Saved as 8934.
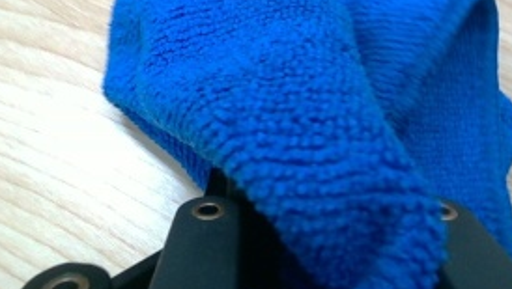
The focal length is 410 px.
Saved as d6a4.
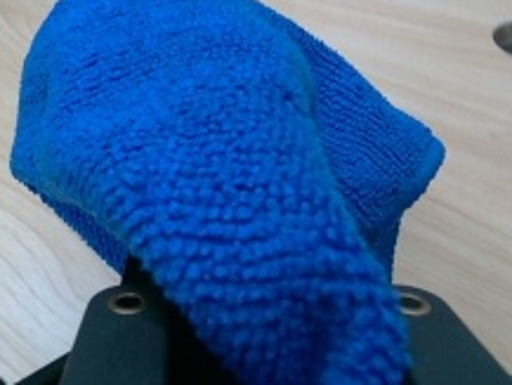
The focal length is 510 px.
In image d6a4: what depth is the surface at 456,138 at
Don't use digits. two hundred sixty-nine millimetres
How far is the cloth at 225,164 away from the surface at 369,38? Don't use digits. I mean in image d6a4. two hundred eighty-three millimetres
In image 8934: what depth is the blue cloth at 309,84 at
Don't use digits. seventy-two millimetres
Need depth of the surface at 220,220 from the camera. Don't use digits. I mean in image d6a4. sixty-nine millimetres
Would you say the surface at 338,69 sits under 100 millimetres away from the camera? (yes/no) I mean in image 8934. yes
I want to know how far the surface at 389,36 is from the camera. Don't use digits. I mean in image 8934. one hundred millimetres
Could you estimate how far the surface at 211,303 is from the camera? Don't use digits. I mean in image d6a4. sixty-six millimetres
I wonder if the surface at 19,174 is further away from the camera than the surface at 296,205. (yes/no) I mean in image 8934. yes
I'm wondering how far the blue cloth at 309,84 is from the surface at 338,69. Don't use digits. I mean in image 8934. seven millimetres
